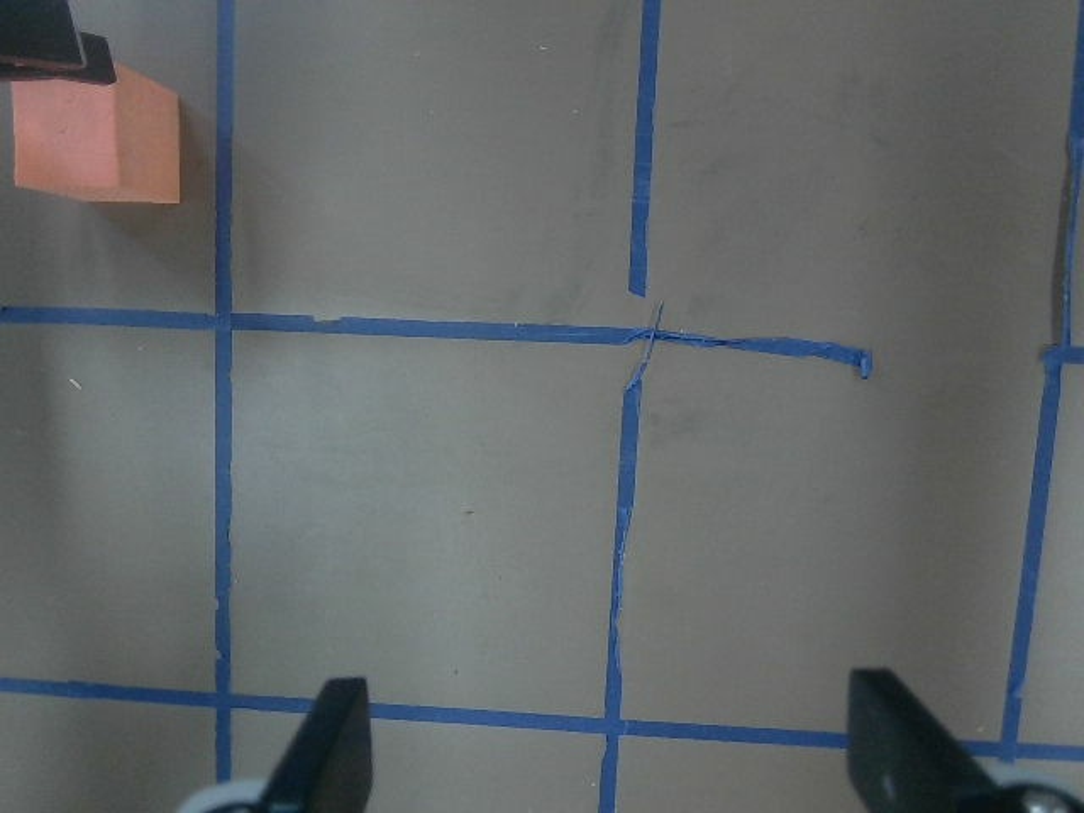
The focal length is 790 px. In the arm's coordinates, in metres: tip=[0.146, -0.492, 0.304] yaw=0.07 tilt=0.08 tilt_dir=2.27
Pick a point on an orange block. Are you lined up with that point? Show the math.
Orange block: pixel (92, 143)
Going straight down, the gripper lands at: (594, 483)
Error right in the picture ≈ -0.253 m
Error up in the picture ≈ 0.189 m
Picture right, in the arm's axes = (cos(yaw), sin(yaw)) = (cos(0.07), sin(0.07)) = (0.998, 0.070)
Picture up, in the arm's axes = (-sin(yaw), cos(yaw)) = (-0.070, 0.998)
Move = error right × picture right + error up × picture up = -0.253 × (0.998, 0.070) + 0.189 × (-0.070, 0.998) = (-0.266, 0.171) m
Target = tip + move = (0.146, -0.492) + (-0.266, 0.171) = (-0.120, -0.321) m
Length of the move = √((-0.266)² + 0.171²) = 0.316 m
Lined up (within 0.02 m)? 0.316 ≥ 0.02, so no
